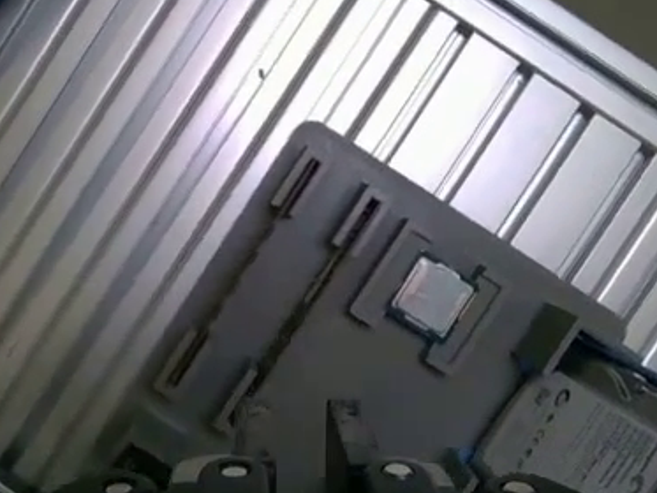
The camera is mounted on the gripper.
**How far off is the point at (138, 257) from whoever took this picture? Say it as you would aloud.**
thirty-six centimetres

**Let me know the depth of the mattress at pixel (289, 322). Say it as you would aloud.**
no mattress in this image

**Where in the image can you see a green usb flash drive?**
green usb flash drive not found

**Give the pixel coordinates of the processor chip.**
(430, 296)

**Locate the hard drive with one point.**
(590, 453)

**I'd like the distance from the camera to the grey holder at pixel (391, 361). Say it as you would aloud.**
thirty-seven centimetres

